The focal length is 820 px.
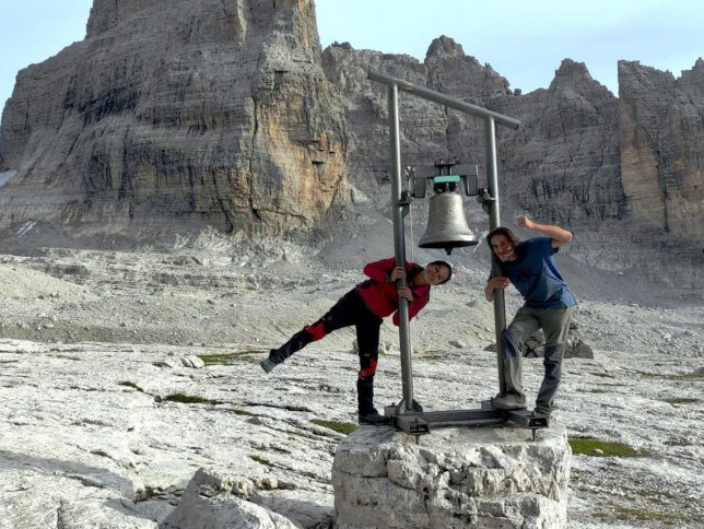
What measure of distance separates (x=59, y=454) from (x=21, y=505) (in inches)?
85.0

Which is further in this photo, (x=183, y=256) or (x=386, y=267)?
(x=183, y=256)

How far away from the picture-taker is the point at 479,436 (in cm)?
854

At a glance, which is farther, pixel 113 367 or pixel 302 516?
pixel 113 367

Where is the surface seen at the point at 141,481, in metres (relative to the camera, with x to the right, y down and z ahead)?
(-2.52, 2.60, 9.70)

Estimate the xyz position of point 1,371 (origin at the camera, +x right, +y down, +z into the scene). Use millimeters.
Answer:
(-8444, 2573, 19299)

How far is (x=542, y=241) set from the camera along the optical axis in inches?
374

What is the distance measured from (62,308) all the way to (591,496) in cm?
3841

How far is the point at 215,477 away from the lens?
8389 mm

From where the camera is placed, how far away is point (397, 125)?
9.67 m

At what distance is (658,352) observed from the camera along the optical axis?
5807 cm

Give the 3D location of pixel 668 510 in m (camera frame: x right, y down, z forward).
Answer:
(4.57, 3.58, 12.33)

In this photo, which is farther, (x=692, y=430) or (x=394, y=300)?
(x=692, y=430)

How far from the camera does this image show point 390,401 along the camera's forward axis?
19294mm

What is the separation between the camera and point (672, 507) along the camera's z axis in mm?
12554

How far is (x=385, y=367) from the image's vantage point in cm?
2917

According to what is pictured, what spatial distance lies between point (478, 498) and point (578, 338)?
39953 millimetres

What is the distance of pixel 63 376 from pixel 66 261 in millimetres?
48448

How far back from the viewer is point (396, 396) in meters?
20.4

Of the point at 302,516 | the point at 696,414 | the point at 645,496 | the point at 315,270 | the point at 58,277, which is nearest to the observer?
the point at 302,516

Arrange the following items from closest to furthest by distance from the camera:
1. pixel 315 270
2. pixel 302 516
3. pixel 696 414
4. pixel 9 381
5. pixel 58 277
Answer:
pixel 302 516 → pixel 9 381 → pixel 696 414 → pixel 58 277 → pixel 315 270

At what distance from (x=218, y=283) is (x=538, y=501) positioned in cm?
5713

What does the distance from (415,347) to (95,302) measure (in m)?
18.9
